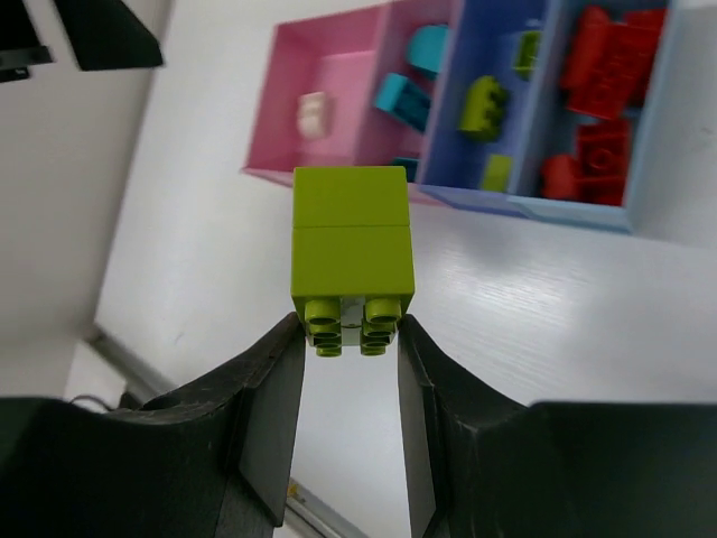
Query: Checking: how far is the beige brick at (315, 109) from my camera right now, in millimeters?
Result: 496 mm.
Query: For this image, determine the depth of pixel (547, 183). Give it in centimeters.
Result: 33.1 cm.
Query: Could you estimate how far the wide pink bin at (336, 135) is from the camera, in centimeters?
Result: 49.9 cm.
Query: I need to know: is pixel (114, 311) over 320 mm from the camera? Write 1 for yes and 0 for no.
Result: 1
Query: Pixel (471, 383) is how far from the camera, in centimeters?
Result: 8.7 cm.
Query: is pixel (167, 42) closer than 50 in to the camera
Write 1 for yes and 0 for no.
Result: 1
